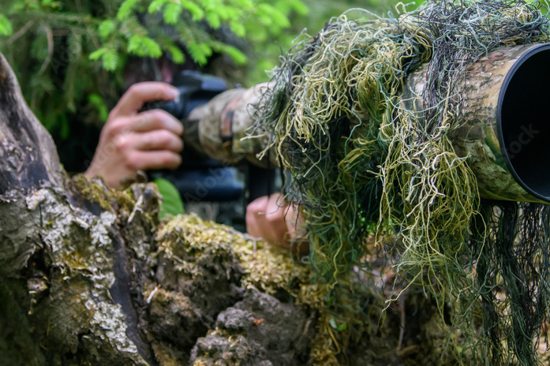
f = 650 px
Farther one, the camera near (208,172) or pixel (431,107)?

the camera near (208,172)

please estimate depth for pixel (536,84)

36.4 cm

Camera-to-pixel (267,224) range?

48.1 cm

